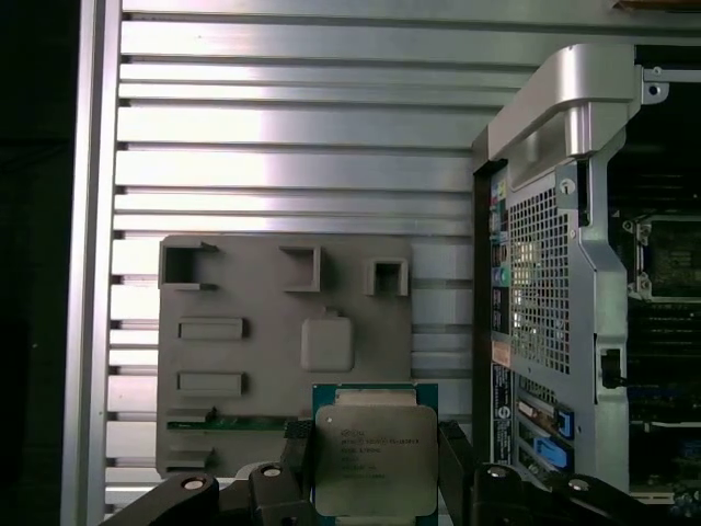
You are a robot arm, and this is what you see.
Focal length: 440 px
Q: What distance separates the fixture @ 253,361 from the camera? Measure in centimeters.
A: 37.5 cm
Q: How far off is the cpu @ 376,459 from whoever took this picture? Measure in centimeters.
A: 14.9 cm
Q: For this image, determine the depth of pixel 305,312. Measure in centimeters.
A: 37.8 cm
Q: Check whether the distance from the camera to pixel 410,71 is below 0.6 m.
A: Yes
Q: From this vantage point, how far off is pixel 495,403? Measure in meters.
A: 0.367 m
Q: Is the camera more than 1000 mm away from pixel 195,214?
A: No
